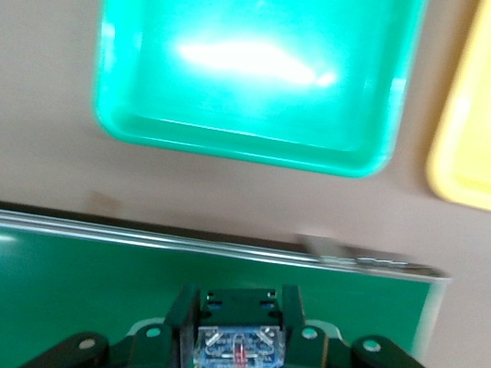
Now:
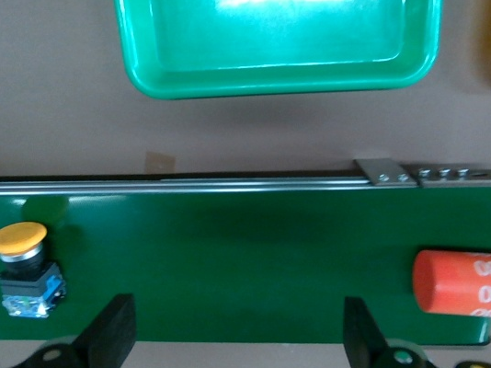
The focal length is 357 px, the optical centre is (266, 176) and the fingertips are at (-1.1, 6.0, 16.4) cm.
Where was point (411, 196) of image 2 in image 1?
[352, 280]
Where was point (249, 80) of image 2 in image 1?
[219, 143]
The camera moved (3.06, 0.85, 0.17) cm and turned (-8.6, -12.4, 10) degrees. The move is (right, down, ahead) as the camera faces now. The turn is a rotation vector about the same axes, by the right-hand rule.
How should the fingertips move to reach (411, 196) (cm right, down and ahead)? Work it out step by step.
Match in image 1: (352, 280)
Lens distortion: small
Without the rotation = (352, 280) rotated by (8.6, 12.4, -10) degrees = (449, 206)
Disparity in x = 449 − 411 = 38 px
Pixels from centre = 449 − 266 = 183 px
Depth = (focal length × move right − pixels from centre × move ahead) ÷ disparity = (357 × 3.06 − 183 × 0.17) ÷ 38 = (1092.42 − 31.11) ÷ 38 = 1061.31 ÷ 38 = 27.9 cm
Right of the camera = (x − centre x) × depth ÷ focal length = (411 − 266) × 27.9 ÷ 357 = 11.3 cm
Down from the camera = (y − centre y) × depth ÷ focal length = (196 − 176) × 27.9 ÷ 357 = 1.6 cm
From the fingertips = (right, down, depth) − fingertips = (11.3, 1.6, 27.9) − (-1.1, 6.0, 16.4) = (12.4, -4.4, 11.5) cm
Would closing now pinch that exact spot? no
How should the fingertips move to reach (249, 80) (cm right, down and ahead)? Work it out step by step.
Match in image 1: (219, 143)
Lens distortion: small
Without the rotation = (219, 143) rotated by (8.6, 12.4, -10) degrees = (286, 90)
Disparity in x = 286 − 249 = 37 px
Pixels from centre = 286 − 266 = 20 px
Depth = (focal length × move right − pixels from centre × move ahead) ÷ disparity = (357 × 3.06 − 20 × 0.17) ÷ 37 = (1092.42 − 3.4) ÷ 37 = 1089.02 ÷ 37 = 29.4 cm
Right of the camera = (x − centre x) × depth ÷ focal length = (249 − 266) × 29.4 ÷ 357 = -1.4 cm
Down from the camera = (y − centre y) × depth ÷ focal length = (80 − 176) × 29.4 ÷ 357 = -7.9 cm
From the fingertips = (right, down, depth) − fingertips = (-1.4, -7.9, 29.4) − (-1.1, 6.0, 16.4) = (-0.3, -13.9, 13.0) cm
Would closing now pinch that exact spot? no
